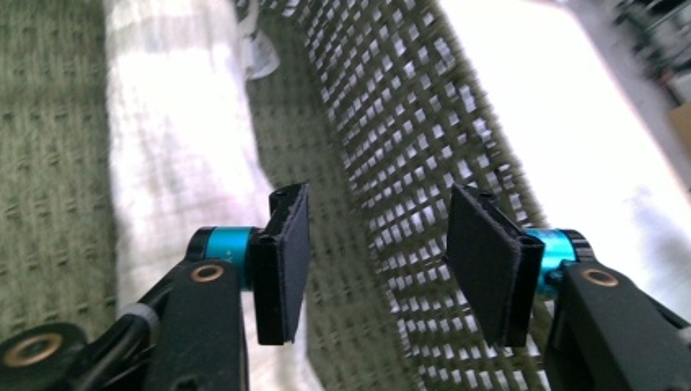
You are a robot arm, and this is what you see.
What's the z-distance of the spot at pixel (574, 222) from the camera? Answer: Somewhere near 359 millimetres.
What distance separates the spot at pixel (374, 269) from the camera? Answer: The depth is 224 millimetres.
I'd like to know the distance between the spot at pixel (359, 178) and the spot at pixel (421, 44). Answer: Close to 91 millimetres.
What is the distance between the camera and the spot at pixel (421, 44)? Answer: 174 millimetres or so.
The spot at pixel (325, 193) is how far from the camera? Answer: Somewhere near 230 millimetres.
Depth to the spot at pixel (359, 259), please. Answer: Close to 222 millimetres.
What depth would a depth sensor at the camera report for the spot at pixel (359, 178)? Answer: Its depth is about 232 millimetres.
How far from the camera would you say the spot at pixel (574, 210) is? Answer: I'd say 367 millimetres.
